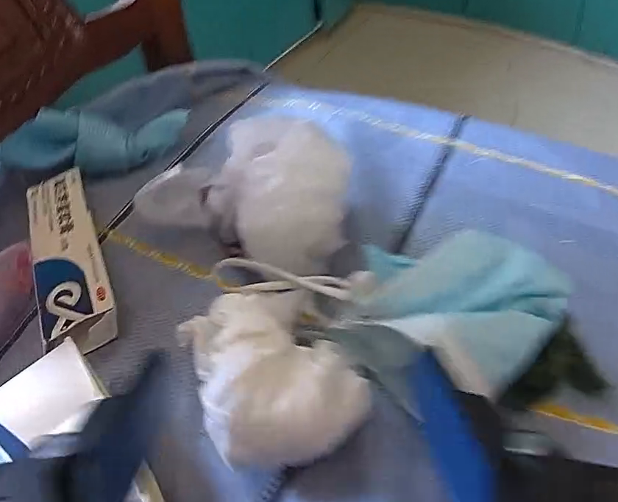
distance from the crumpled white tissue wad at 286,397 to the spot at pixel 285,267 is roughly 0.067 meters
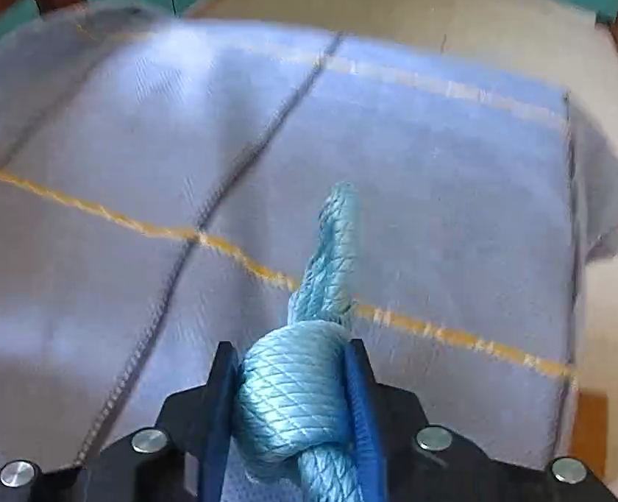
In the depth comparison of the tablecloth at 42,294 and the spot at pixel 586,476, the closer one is the spot at pixel 586,476.
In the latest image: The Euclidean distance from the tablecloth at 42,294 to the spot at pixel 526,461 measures 0.208 meters.
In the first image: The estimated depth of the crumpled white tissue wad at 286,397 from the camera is 0.135 meters.
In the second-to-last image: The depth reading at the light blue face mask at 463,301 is 0.148 meters.
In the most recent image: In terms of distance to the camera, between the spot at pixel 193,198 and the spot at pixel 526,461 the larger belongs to the spot at pixel 193,198.
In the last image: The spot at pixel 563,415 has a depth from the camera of 0.141 meters.
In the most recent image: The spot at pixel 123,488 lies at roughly 0.061 meters from the camera.
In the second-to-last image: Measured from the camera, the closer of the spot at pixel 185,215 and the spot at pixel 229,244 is the spot at pixel 229,244.
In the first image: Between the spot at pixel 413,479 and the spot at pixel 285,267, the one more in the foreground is the spot at pixel 413,479.
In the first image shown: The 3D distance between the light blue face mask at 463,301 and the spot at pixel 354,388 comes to 0.048 meters.
